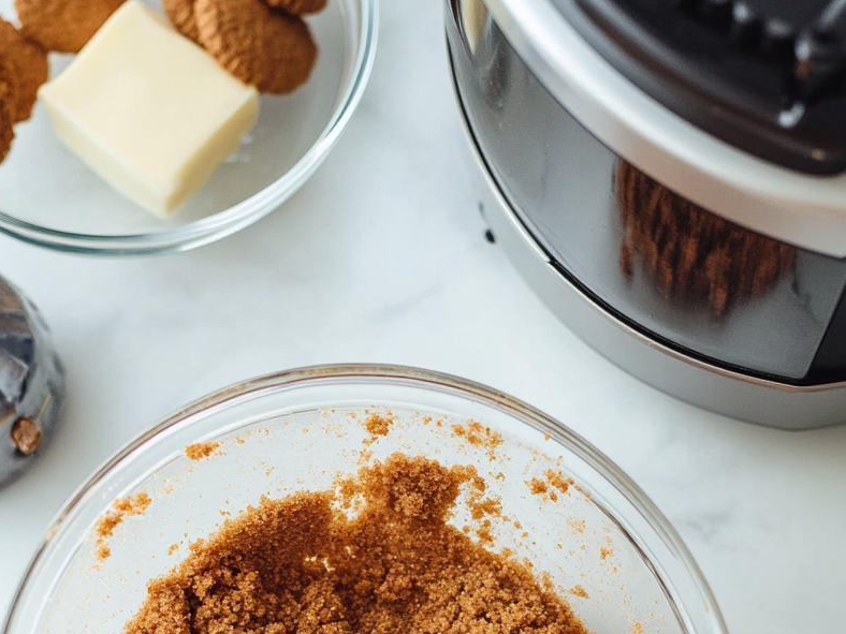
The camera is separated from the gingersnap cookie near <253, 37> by 56.0 centimeters.
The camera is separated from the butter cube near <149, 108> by 55.3 centimeters.
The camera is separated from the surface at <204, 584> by 52.6 centimeters.
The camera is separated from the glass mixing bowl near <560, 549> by 54.4 centimeters.
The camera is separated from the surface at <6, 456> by 55.1 centimeters.
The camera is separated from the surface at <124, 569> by 54.3 centimeters.
